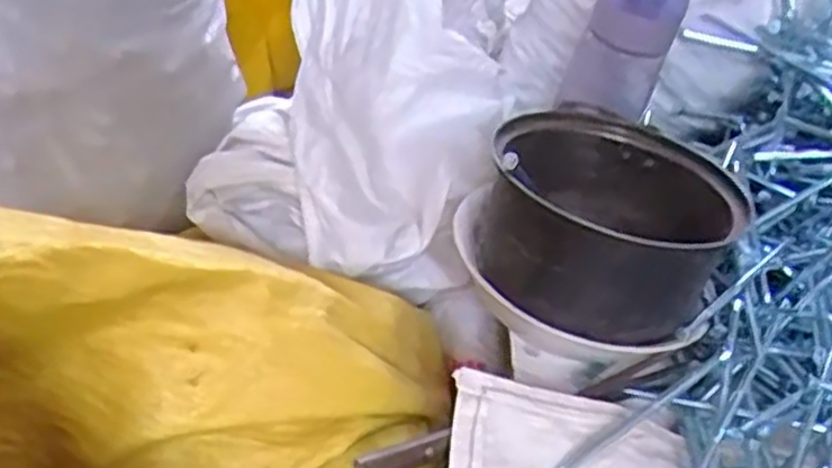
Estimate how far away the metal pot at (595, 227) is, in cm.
57.0
